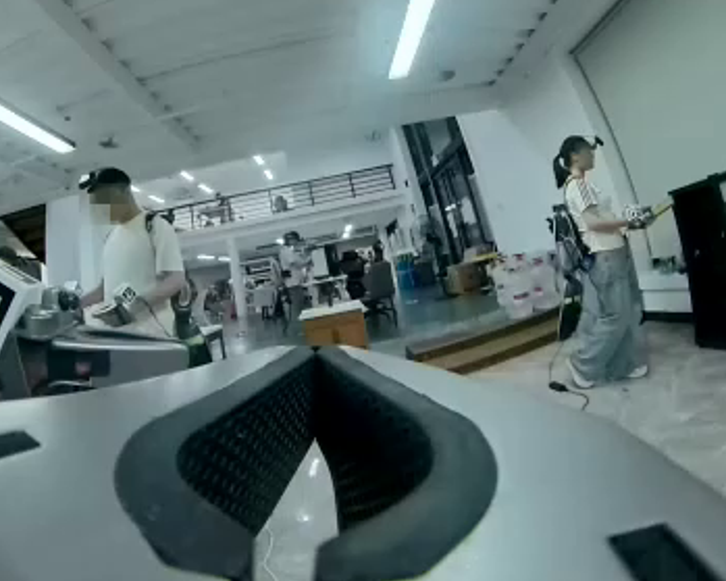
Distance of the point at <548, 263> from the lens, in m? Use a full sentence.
From the lens, the point at <548, 263> is about 3.405 m away.
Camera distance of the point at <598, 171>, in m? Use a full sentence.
The estimated depth of the point at <598, 171> from the camera is 2.538 m.
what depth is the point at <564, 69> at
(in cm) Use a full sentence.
Measured from the camera, the point at <564, 69> is 233.5 cm away.
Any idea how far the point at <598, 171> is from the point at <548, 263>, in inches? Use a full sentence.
The actual distance between the point at <598, 171> and the point at <548, 263> is close to 45.6 in.
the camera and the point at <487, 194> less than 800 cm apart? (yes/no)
Yes.
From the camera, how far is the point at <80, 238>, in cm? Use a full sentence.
The point at <80, 238> lies at roughly 292.4 cm from the camera.
